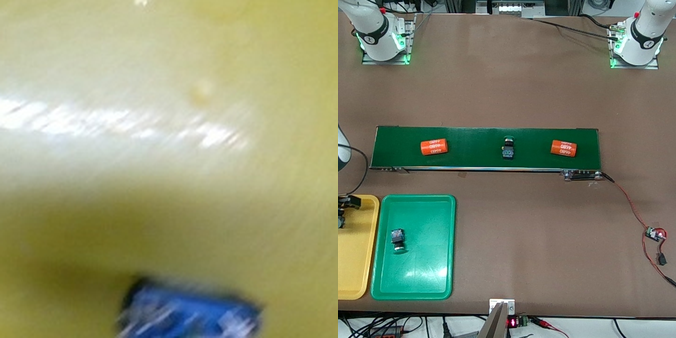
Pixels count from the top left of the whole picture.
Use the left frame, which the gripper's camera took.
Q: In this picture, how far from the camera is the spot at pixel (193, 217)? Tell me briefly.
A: 19.1 centimeters from the camera.
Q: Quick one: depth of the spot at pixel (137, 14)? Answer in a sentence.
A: The spot at pixel (137, 14) sits about 19.0 centimeters away.
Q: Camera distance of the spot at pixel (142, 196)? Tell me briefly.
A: 19.0 centimeters or so.
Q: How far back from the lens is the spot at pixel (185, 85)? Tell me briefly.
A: Approximately 19.1 centimeters.
